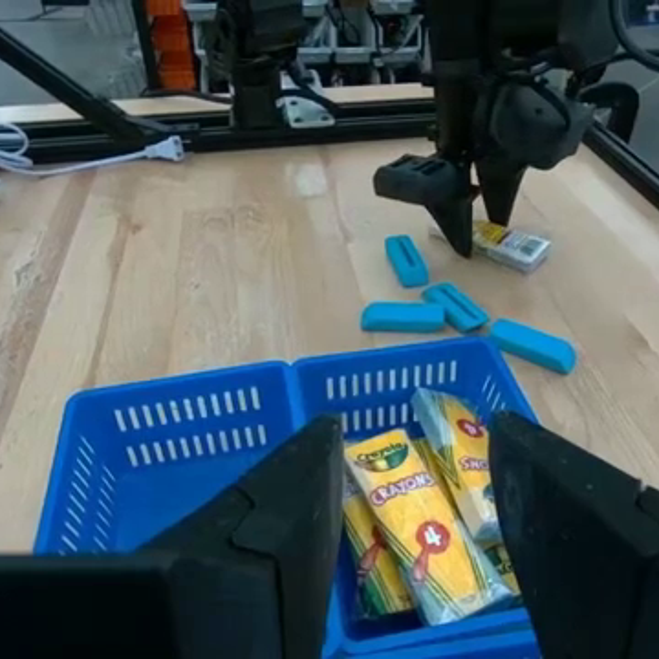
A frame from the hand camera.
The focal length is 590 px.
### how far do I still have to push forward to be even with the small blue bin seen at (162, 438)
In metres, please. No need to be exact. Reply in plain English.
Looking down the gripper's axis, the fingertips are behind the small blue bin seen at (162, 438) by 0.19 metres.

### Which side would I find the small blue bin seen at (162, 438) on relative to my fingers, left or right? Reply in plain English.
With respect to the fingers, the small blue bin seen at (162, 438) is located on the left.

